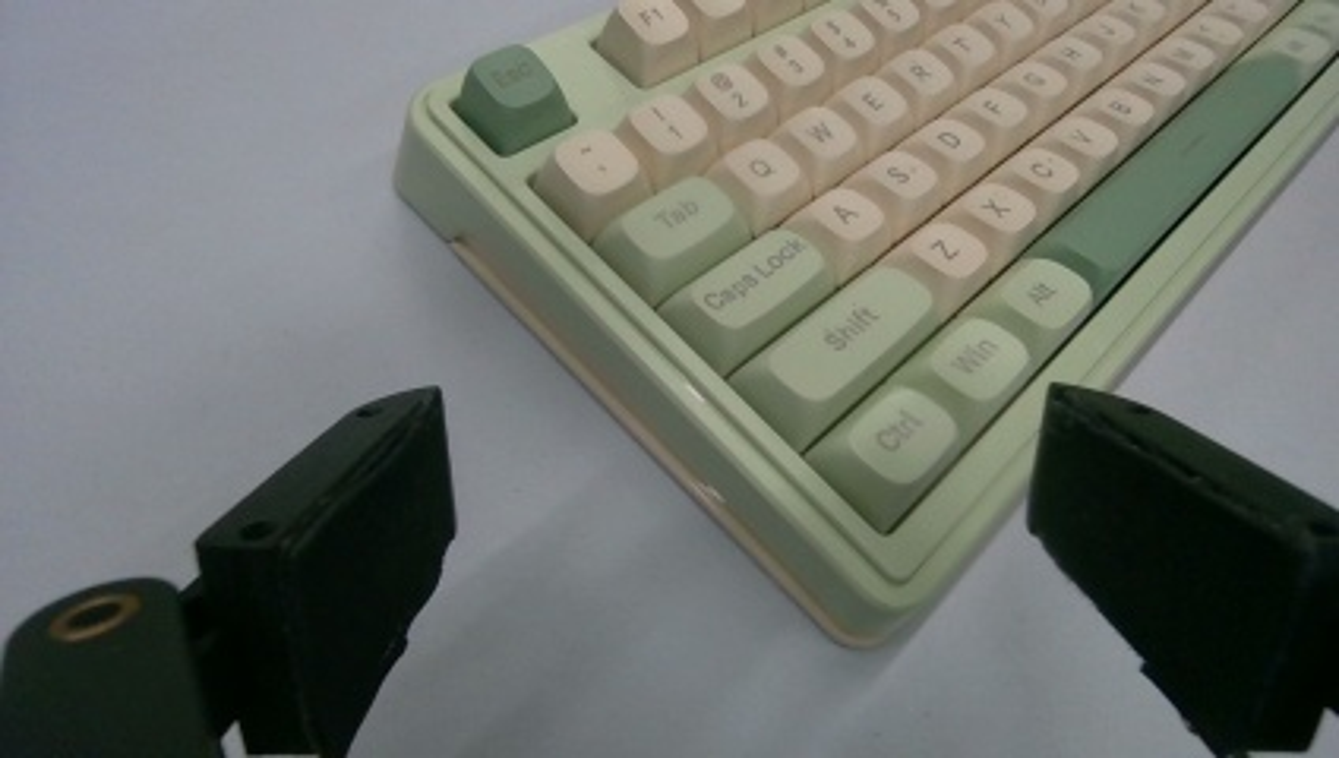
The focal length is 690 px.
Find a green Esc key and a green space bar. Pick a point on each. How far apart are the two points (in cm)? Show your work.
Green Esc key: pixel (513, 108), depth ≈ 13.6 cm
Green space bar: pixel (1113, 228), depth ≈ 14.5 cm
Difference across the image ≈ 12.7 cm
Depth difference = 14.5 - 13.6 = 0.9 cm
Straight-line distance = √(difference across the image² + depth difference²) = √(12.7² + 0.9²) = 12.7 cm
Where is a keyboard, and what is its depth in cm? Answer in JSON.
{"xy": [838, 216], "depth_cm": 13.7}
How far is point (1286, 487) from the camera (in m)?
0.06
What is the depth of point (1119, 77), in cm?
17.8
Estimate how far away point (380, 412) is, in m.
0.08
